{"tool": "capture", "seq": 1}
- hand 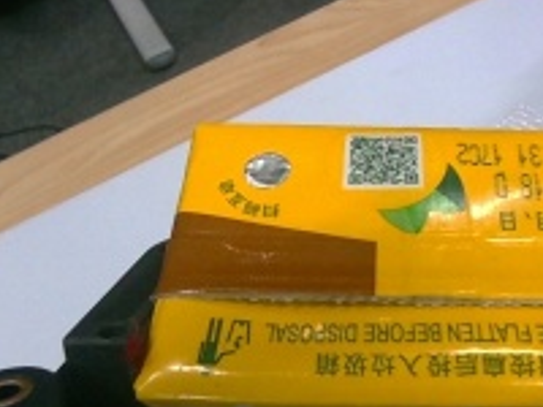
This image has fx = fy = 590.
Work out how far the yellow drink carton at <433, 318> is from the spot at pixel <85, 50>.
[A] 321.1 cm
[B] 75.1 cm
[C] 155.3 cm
C
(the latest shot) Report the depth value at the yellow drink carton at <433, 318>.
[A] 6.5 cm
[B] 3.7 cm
A
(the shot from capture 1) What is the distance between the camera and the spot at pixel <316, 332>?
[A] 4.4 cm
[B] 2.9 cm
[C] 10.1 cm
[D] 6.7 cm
D
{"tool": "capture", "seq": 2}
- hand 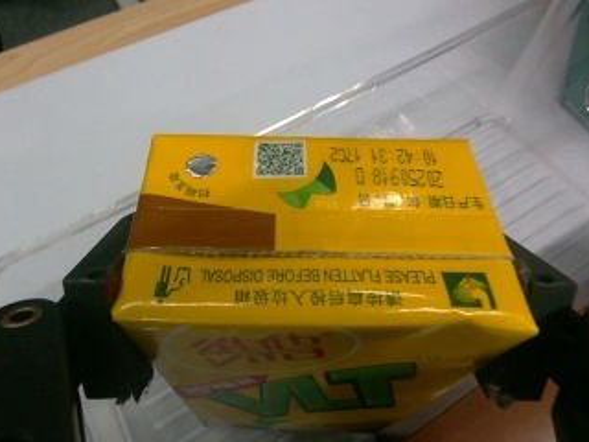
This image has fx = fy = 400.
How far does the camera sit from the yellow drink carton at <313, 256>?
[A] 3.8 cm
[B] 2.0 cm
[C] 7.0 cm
C
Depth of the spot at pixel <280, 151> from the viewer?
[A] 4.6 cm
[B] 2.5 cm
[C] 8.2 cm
C
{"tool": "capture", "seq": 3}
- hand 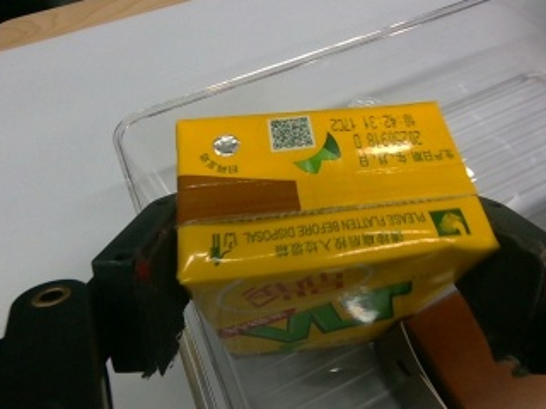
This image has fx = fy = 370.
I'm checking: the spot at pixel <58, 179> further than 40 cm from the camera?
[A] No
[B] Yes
A
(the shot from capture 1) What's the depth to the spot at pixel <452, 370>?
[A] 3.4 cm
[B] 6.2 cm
B
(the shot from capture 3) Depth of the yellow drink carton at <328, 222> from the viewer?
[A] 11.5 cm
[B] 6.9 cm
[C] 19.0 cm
B
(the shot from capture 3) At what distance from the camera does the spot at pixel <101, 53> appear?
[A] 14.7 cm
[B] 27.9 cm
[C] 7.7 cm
B
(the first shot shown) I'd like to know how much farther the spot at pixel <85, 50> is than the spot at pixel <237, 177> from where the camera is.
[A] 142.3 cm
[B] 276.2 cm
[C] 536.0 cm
A
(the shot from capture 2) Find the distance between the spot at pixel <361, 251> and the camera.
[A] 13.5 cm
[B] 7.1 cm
B
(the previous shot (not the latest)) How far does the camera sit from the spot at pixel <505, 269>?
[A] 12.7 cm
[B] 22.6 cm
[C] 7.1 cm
C
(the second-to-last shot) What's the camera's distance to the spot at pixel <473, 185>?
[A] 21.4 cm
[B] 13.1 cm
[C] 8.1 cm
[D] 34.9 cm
C
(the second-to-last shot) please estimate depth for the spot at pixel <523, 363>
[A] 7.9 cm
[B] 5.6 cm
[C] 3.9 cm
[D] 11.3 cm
A
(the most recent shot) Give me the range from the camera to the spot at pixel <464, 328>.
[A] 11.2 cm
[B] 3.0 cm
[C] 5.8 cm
A
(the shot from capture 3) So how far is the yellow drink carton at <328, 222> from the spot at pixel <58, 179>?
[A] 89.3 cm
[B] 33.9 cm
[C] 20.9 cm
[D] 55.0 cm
C
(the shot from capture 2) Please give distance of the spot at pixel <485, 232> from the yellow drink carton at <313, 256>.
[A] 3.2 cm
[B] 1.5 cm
A
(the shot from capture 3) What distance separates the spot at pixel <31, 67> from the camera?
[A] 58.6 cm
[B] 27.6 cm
B
